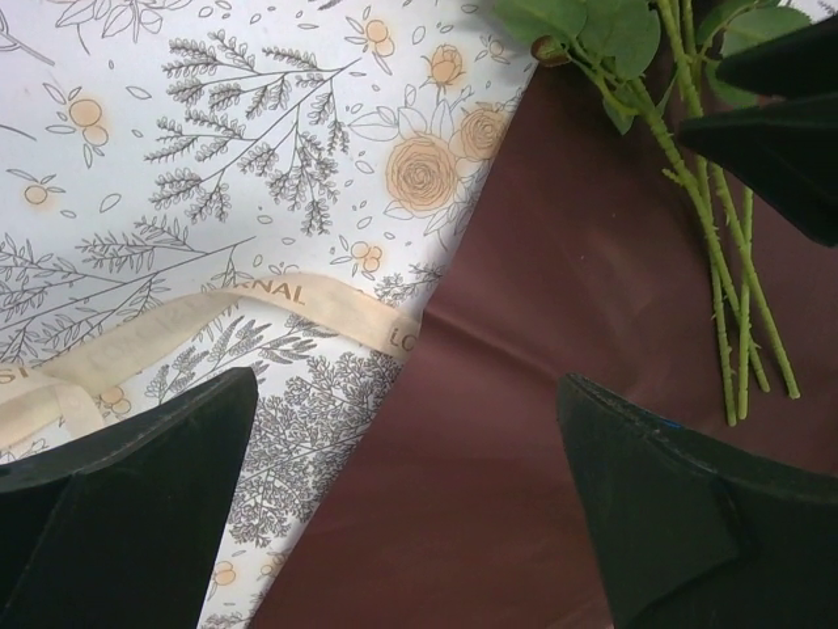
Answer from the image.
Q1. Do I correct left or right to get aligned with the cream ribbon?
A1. left

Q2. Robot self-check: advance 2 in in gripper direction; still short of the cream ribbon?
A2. no

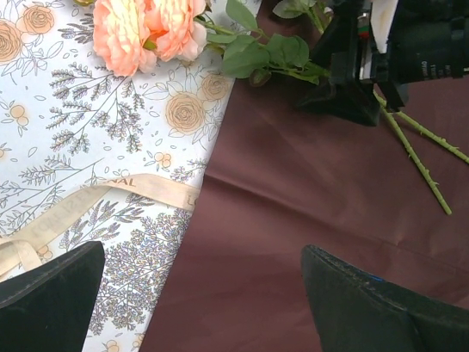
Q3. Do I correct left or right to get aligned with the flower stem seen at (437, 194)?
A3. right

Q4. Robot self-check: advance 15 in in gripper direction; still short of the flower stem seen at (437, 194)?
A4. no

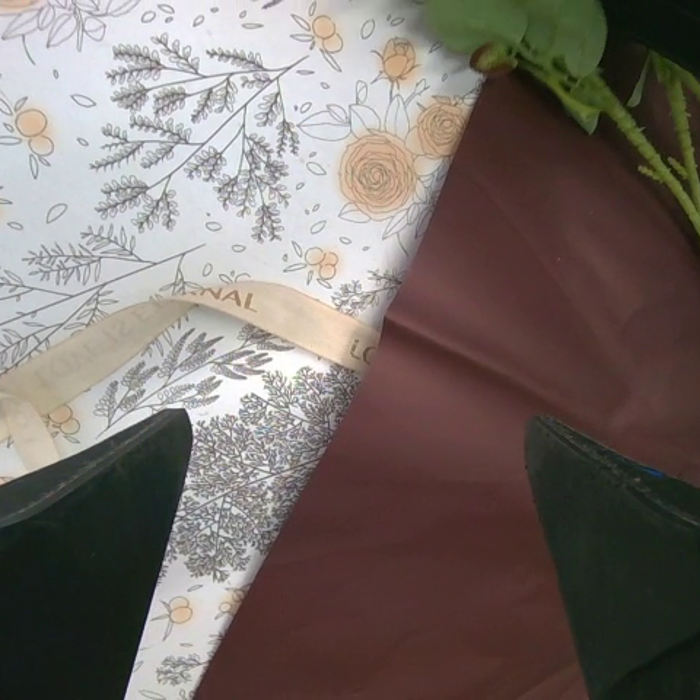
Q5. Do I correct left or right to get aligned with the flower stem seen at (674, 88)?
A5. right

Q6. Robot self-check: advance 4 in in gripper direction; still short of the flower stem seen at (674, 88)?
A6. yes

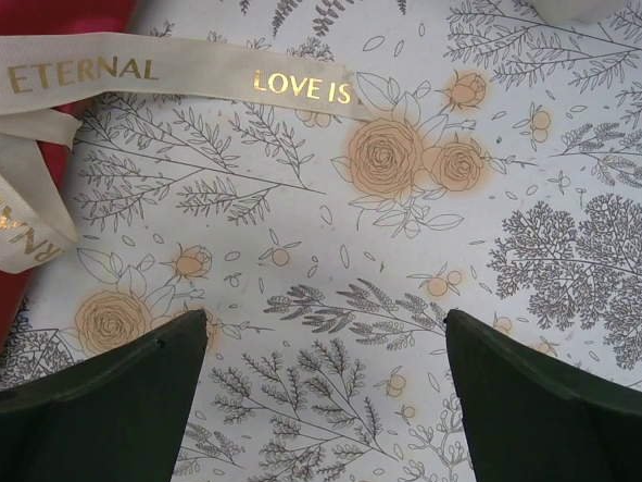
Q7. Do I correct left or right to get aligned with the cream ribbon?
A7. left

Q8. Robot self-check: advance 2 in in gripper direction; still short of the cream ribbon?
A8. yes

